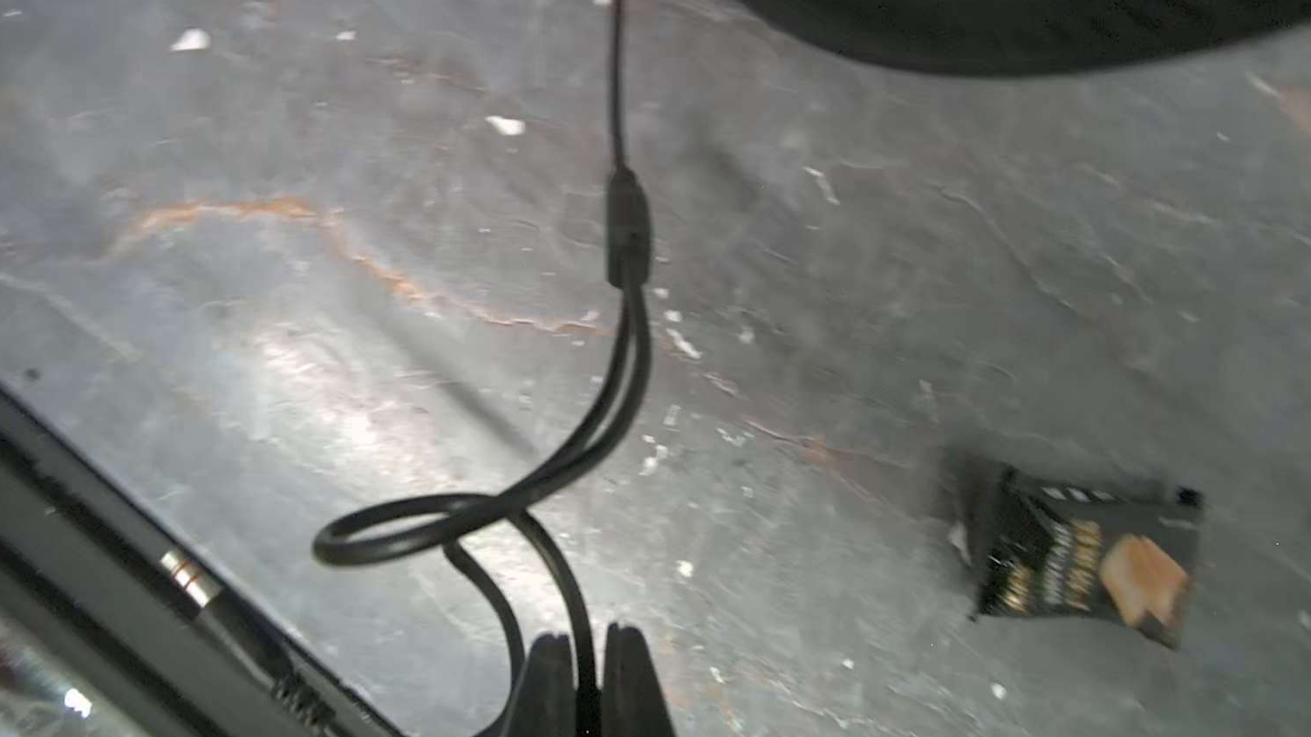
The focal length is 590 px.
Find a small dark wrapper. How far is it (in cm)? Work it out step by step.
Location: (1079, 568)
Endpoints: (1060, 616), (1083, 481)
Size in pixels = sqrt((1083 - 1060)^2 + (616 - 481)^2) = 137 px
Physical size ≈ 4.6 cm
Distance = focal length * physical size / size in pixels = 590 * 4.6 / 137 = 19.8 cm
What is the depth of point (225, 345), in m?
0.215
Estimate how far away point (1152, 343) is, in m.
0.215
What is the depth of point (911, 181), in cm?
21.3
